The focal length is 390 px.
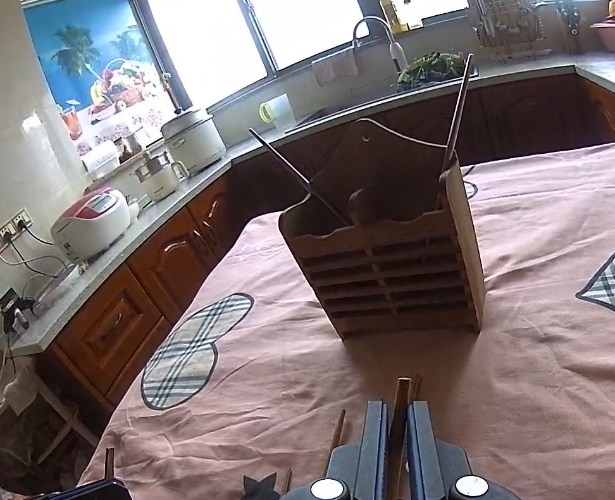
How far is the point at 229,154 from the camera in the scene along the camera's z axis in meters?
1.903

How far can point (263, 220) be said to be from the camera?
801mm

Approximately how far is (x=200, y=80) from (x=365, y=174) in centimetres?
242.2

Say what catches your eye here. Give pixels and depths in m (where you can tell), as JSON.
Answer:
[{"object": "wooden chopstick", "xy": [398, 435]}, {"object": "wooden holder", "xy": [385, 270], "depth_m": 0.312}]

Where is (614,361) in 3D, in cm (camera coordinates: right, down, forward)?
(21.4, 7.3, 20.4)

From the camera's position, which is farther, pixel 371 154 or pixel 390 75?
pixel 390 75

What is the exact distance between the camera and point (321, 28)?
1953 mm

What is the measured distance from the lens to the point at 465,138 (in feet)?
4.224

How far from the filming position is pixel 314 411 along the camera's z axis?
0.312 meters

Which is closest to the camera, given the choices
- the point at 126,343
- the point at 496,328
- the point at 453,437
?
the point at 453,437

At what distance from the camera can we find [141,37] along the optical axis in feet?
7.081

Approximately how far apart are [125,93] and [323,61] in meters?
1.178

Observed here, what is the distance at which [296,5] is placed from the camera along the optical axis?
6.312ft

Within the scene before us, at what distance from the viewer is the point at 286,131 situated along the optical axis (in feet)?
5.312

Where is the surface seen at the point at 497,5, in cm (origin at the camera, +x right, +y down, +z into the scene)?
(70.4, -107.1, 126.1)

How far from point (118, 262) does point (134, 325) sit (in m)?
0.200

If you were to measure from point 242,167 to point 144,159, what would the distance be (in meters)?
0.482

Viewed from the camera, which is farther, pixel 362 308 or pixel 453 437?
pixel 362 308
